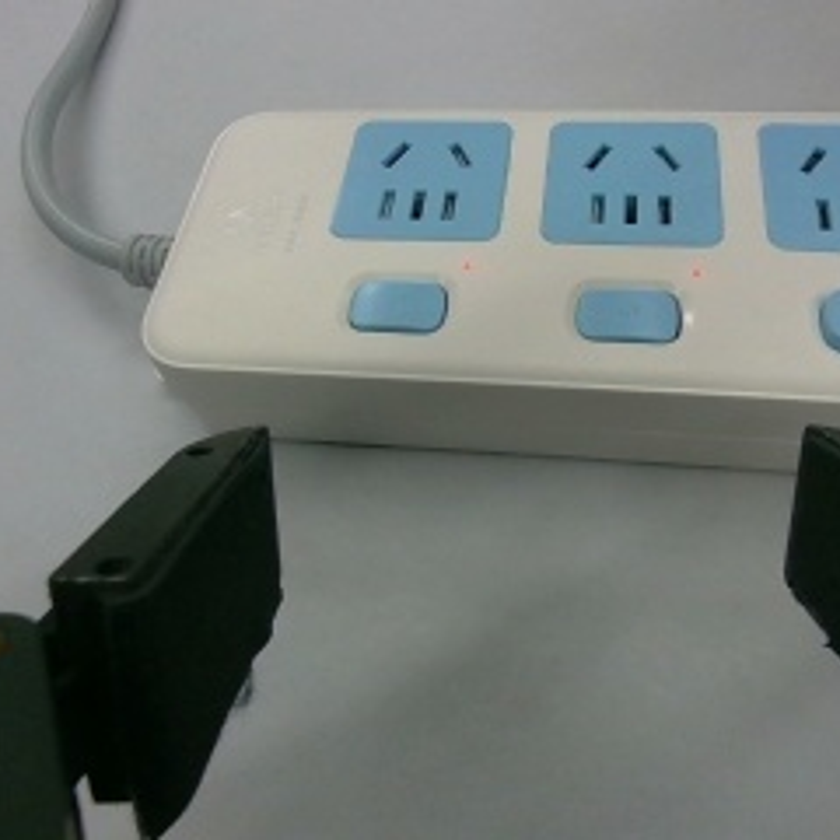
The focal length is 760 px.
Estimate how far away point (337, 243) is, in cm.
14.9
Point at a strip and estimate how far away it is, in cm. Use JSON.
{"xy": [610, 278], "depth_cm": 13.8}
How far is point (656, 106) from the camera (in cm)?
20.3
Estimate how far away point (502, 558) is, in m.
0.143
